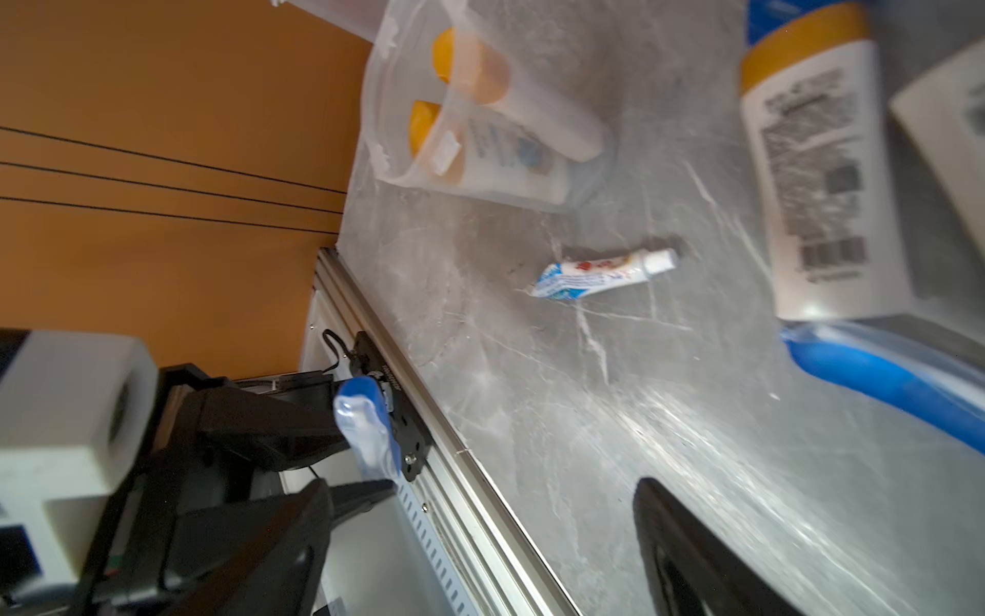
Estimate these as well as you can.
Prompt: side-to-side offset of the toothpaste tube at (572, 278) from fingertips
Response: From here, 2.3 in to the right.

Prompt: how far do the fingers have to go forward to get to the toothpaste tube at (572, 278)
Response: It's 6.0 in.

